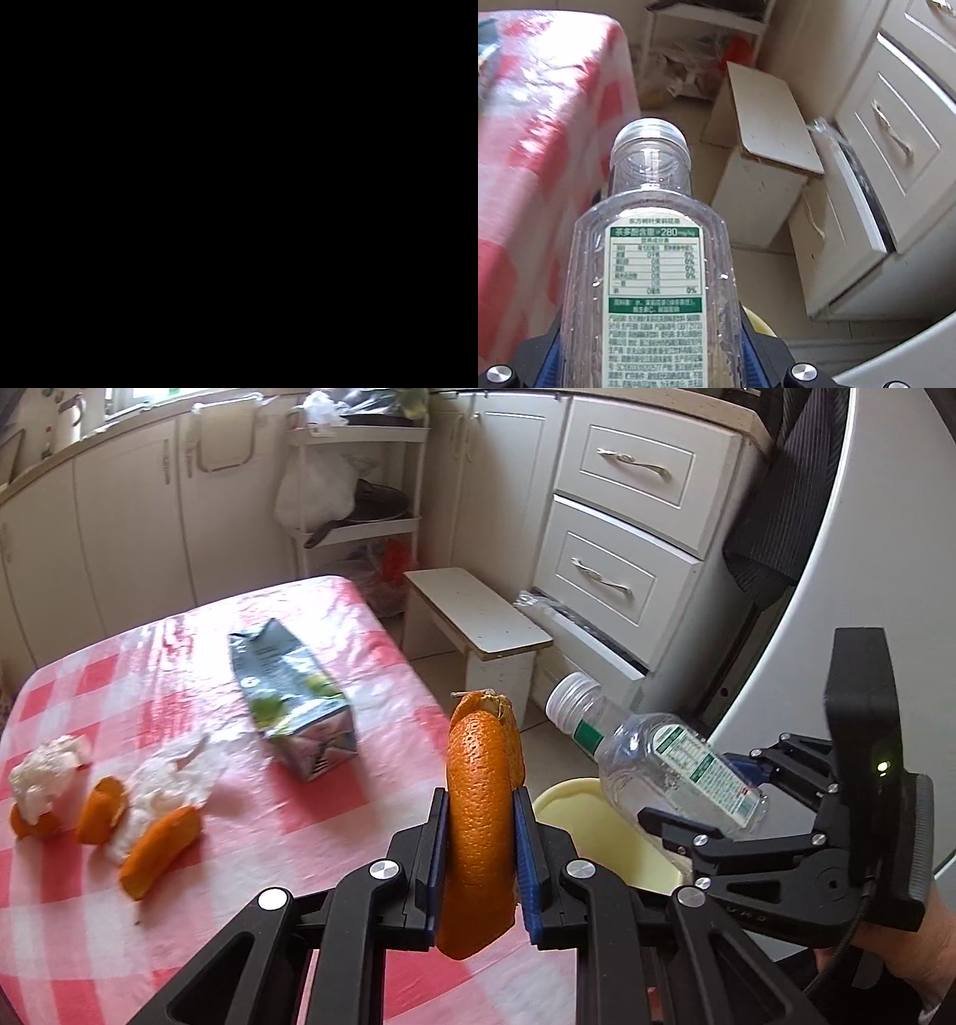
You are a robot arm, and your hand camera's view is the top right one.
the camera and pixel (840,313) less than 80 cm apart? Return JSON. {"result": true}
the camera and pixel (691,379) less than 3 cm apart? Return JSON. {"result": false}
the camera and pixel (895,65) less than 90 cm apart? Return JSON. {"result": true}
the camera and pixel (531,250) less than 40 cm apart? Return JSON. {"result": true}
the camera and pixel (843,215) less than 80 cm apart? Return JSON. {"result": true}
the camera and pixel (817,69) less than 39 cm apart? Return JSON. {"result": false}
Estimate depth: pixel (752,371). Give it in cm. Return JSON. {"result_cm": 8.2}
Give me the direct distance from pixel (843,215) to pixel (691,379). Give it in cm. Return JSON. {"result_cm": 46.9}
